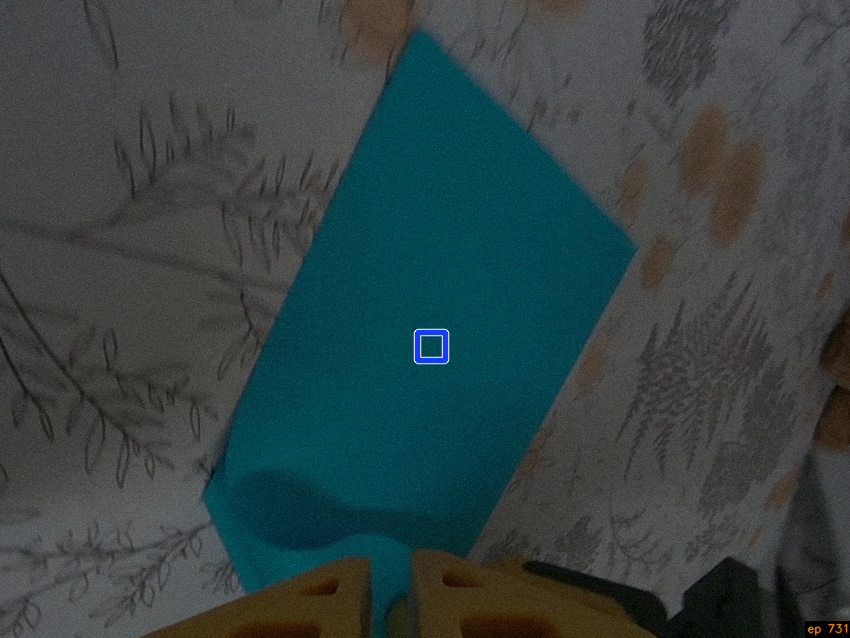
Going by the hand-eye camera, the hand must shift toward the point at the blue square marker up.
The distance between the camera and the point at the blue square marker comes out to 6 in.
